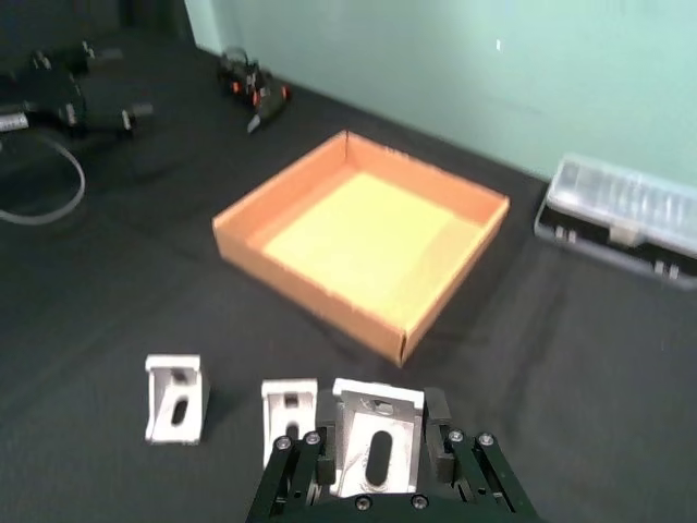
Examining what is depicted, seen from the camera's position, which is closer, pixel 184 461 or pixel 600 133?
pixel 184 461

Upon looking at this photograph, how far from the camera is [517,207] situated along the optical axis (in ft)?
1.569

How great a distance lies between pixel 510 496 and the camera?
0.380 ft

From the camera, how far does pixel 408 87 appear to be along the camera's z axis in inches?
34.09

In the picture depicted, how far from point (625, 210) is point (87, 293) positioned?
497 millimetres

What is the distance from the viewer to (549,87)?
0.705 metres

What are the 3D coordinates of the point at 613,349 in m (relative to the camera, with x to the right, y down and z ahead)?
(0.221, 0.072, 0.354)

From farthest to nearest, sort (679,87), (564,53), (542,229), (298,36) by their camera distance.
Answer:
(298,36) > (564,53) > (679,87) > (542,229)

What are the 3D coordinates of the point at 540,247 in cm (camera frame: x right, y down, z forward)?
(19.6, -1.5, 43.4)

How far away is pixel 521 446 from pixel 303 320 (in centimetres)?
18.6

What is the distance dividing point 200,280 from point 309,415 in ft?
0.542

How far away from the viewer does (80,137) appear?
384 mm

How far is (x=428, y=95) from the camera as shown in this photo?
84.8 centimetres

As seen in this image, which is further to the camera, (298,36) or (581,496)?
(298,36)

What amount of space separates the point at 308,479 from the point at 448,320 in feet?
0.865

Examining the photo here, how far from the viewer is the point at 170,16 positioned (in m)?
0.951

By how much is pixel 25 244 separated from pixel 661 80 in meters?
0.821

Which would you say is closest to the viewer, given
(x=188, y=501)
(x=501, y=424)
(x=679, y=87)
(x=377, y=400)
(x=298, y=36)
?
(x=377, y=400)

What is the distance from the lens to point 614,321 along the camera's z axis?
1.226ft

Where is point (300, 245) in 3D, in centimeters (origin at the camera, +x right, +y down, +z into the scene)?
(-4.6, -1.6, 41.7)

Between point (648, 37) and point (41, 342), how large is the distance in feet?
2.626

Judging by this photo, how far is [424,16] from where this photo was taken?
2.502 ft

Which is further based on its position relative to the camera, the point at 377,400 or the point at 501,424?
the point at 501,424
